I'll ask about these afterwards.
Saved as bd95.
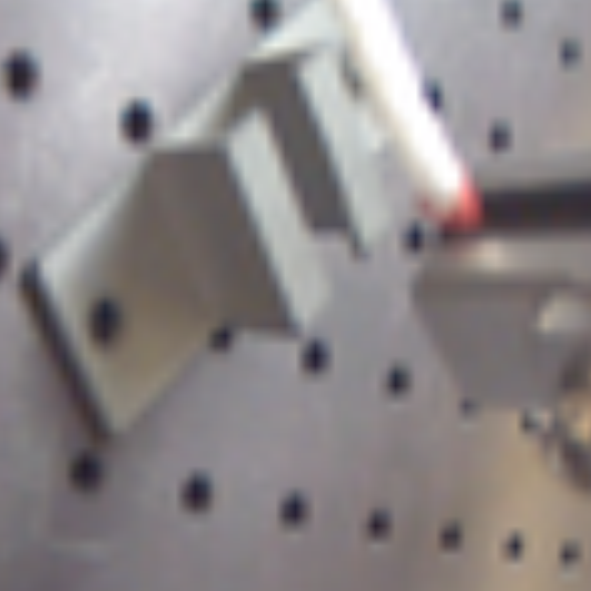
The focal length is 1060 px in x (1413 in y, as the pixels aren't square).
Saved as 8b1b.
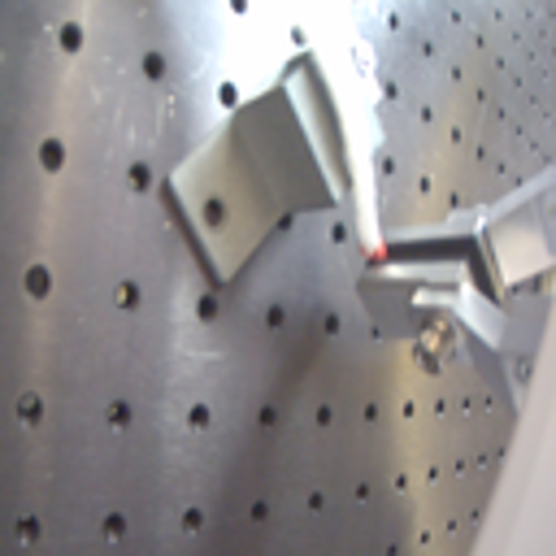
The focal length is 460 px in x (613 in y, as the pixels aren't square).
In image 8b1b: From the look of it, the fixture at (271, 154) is 5 inches from the camera.
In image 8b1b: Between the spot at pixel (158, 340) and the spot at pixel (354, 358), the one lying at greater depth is the spot at pixel (354, 358).
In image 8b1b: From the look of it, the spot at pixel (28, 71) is 4 inches from the camera.
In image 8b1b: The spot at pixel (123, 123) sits 5 inches from the camera.
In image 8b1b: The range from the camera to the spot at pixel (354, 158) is 5 inches.
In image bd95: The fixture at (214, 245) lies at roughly 7 inches from the camera.
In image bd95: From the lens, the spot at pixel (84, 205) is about 7 inches away.
